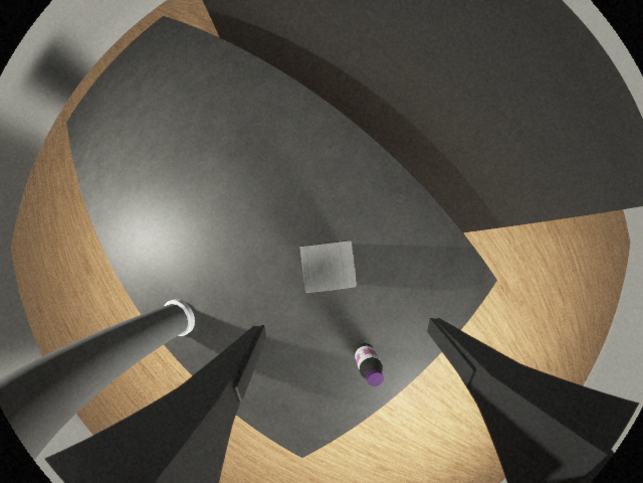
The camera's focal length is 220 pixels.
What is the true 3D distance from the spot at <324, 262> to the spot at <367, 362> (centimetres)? 22.1
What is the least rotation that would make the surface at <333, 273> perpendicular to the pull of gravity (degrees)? 0
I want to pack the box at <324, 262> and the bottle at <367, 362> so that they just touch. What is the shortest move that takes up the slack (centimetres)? 16.0
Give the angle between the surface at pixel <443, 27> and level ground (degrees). 90
